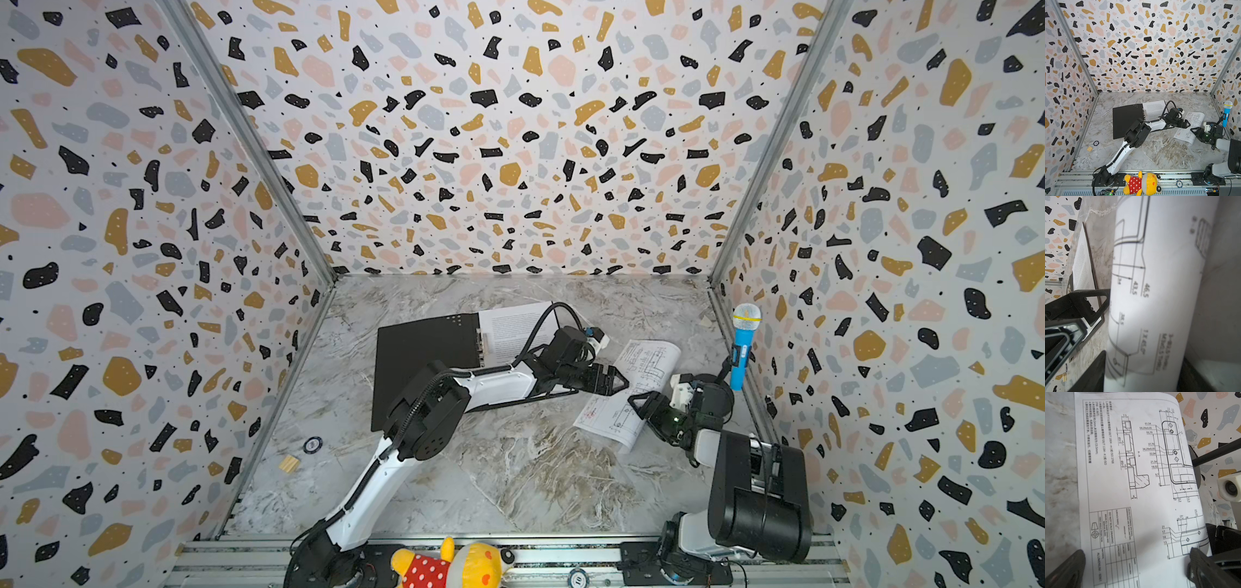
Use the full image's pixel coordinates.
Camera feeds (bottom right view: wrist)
Cam view up-or-down from the tool axis for the drawing sheet @ (1135, 472):
up
tool tip to the drawing sheet @ (1135, 472) along axis:
2in
